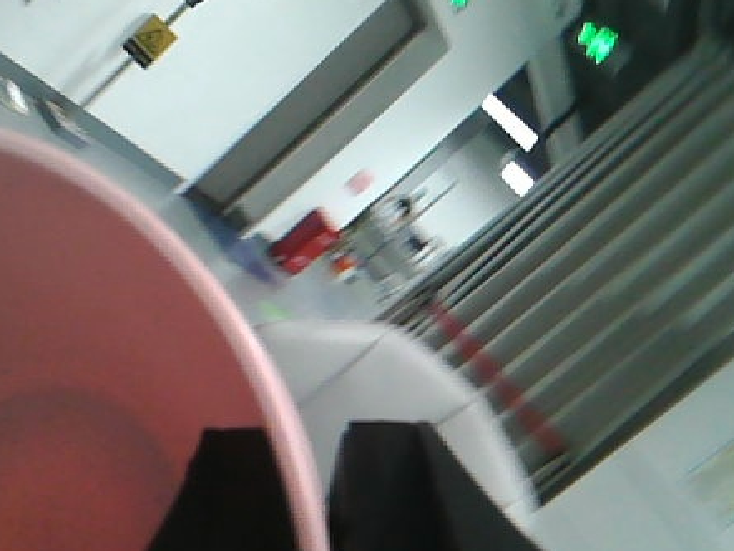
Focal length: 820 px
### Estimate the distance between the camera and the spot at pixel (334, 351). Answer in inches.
Roughly 45.3 inches from the viewpoint.

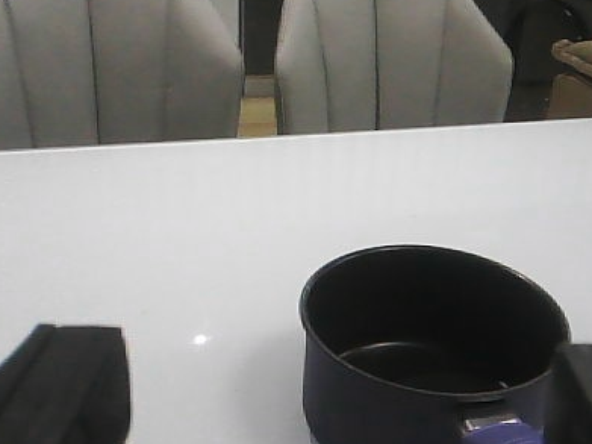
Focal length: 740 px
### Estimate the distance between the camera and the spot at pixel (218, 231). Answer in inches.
Roughly 29.1 inches from the viewpoint.

